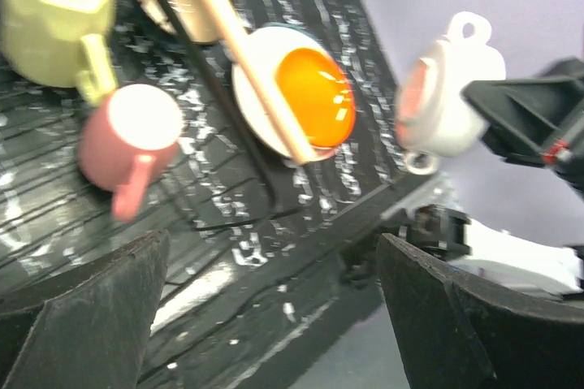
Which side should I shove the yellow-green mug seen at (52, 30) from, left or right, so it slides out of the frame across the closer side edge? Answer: Right.
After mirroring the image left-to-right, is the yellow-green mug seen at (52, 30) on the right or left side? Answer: Right.
